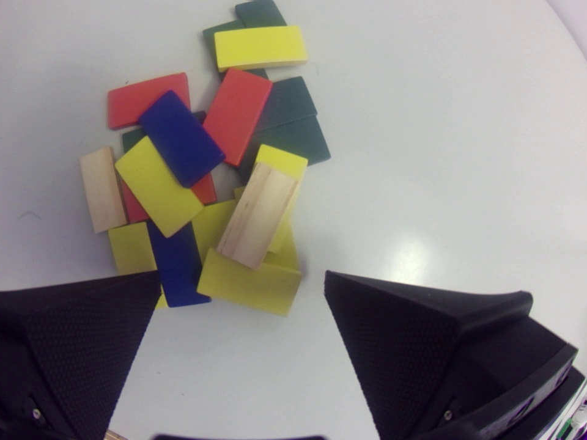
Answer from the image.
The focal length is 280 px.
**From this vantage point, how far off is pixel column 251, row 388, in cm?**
Close to 15.7 cm.

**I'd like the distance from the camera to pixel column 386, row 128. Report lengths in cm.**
I'd say 16.1 cm.

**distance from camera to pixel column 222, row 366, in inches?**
6.1 in or so.

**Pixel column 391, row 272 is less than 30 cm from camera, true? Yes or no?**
yes

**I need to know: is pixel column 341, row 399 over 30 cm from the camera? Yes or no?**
no

